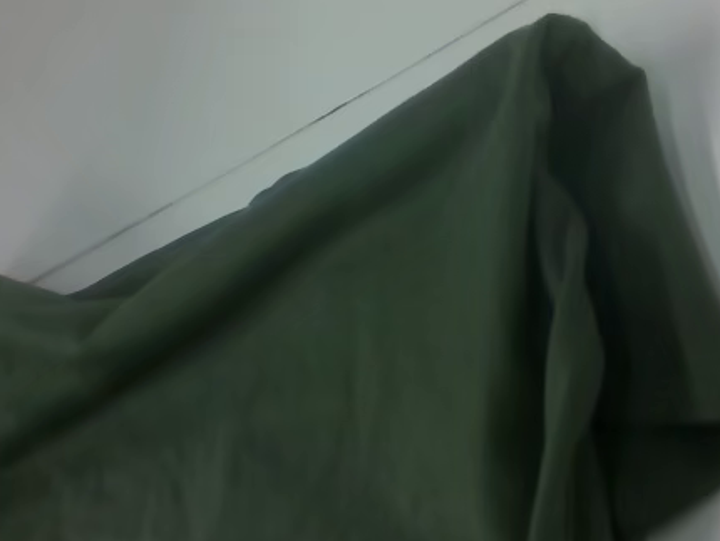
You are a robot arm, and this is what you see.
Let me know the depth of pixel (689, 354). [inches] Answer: roughly 10.4 in
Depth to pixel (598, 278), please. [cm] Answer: roughly 29.3 cm
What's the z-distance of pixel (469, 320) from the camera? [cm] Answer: roughly 30.6 cm
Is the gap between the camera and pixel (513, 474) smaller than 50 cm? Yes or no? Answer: yes
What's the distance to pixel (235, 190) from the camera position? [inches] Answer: roughly 18.3 in
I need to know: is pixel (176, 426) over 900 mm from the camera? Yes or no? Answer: no
